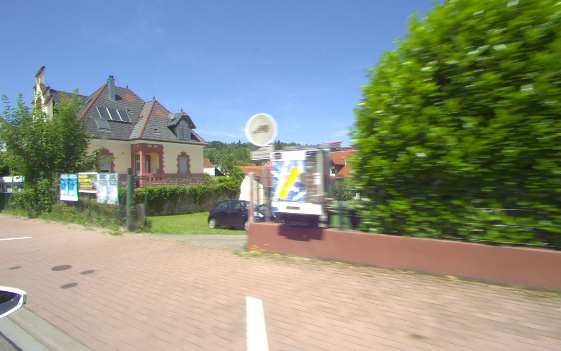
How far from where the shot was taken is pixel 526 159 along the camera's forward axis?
339 cm

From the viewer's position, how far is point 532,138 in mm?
3334

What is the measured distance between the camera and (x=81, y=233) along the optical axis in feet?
25.0

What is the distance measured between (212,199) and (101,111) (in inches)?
615

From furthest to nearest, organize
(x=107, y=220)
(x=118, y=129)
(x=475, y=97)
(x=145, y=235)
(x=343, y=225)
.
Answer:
(x=118, y=129) → (x=107, y=220) → (x=145, y=235) → (x=343, y=225) → (x=475, y=97)

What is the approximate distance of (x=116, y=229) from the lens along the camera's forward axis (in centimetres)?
791

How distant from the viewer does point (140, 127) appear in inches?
1305

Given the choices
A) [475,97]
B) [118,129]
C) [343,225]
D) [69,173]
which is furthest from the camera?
[118,129]

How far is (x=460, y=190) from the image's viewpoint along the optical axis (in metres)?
3.79

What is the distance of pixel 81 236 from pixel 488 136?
343 inches

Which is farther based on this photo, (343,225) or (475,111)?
(343,225)

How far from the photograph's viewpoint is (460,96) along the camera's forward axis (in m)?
3.79

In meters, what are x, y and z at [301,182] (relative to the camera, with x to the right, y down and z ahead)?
(0.33, 0.02, 4.63)

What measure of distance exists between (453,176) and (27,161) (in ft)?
46.9

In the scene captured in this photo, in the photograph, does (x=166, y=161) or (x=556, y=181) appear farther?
(x=166, y=161)

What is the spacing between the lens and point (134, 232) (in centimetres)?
779

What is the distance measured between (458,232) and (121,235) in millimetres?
7360

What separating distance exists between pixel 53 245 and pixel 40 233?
2.10 m

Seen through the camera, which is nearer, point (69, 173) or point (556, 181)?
point (556, 181)

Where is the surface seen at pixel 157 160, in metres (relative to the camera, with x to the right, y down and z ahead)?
(-14.58, -2.28, 34.01)

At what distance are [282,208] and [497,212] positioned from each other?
303 cm

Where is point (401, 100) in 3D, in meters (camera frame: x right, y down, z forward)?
(1.77, -1.13, 4.20)

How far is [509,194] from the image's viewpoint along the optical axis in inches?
141
